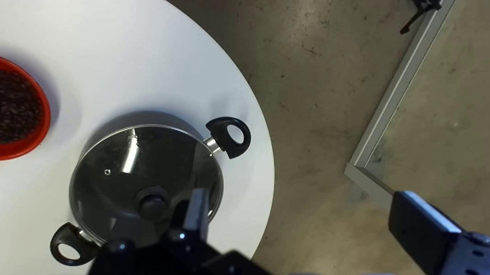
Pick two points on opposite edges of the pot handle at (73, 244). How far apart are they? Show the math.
Real size ≈ 5.6 cm
Edge pixels: (59, 261), (82, 236)
Size in pixels = sqrt((82 - 59)^2 + (261 - 236)^2) = 34 px
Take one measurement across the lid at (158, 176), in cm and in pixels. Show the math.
Real size ≈ 24.0 cm
Edge pixels: (74, 215), (211, 152)
Size in pixels = sqrt((211 - 74)^2 + (215 - 152)^2) = 151 px
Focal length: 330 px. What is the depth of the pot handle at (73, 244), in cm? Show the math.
Distance = focal length * real size / size in pixels = 330 * 5.6 / 34 = 54.4 cm
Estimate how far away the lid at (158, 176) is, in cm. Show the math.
Distance = focal length * real size / size in pixels = 330 * 24.0 / 151 = 52.5 cm
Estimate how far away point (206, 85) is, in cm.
60.5
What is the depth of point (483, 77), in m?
1.730
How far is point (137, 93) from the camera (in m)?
0.578
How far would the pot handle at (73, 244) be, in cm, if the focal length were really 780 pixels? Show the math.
Distance = focal length * real size / size in pixels = 780 * 5.6 / 34 = 128.5 cm
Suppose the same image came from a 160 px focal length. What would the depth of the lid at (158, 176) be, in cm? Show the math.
Distance = focal length * real size / size in pixels = 160 * 24.0 / 151 = 25.4 cm
